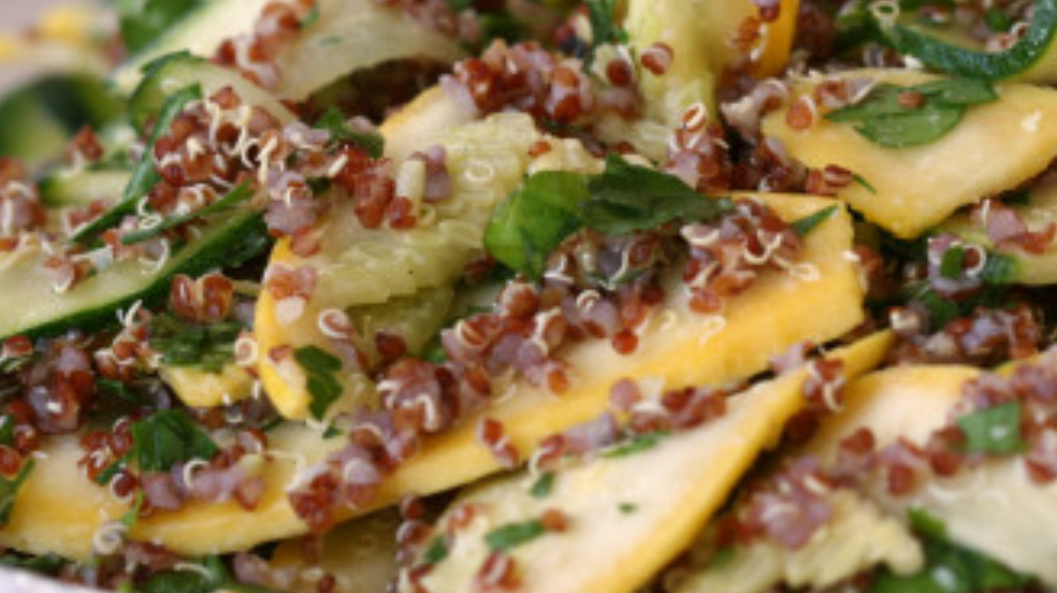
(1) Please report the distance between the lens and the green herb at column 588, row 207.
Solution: 32.1 cm
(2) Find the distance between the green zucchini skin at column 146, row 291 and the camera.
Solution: 33.4 cm
